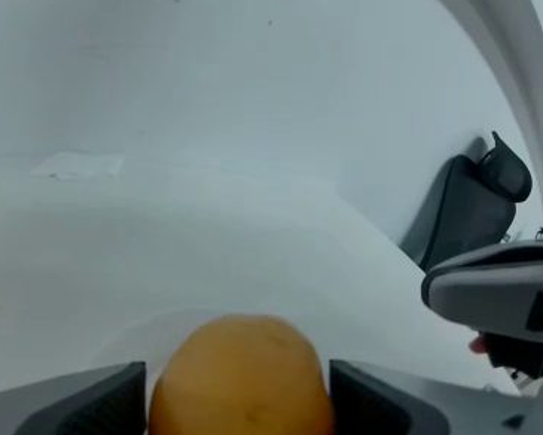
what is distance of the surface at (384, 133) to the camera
I'd estimate 526 millimeters.
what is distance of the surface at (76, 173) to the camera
I'd estimate 273 millimeters.
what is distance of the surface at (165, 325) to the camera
I'd estimate 136 millimeters.
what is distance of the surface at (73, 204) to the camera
I'd estimate 214 millimeters.
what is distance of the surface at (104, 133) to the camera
I'd estimate 331 millimeters.
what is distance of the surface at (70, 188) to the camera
I'd estimate 238 millimeters.
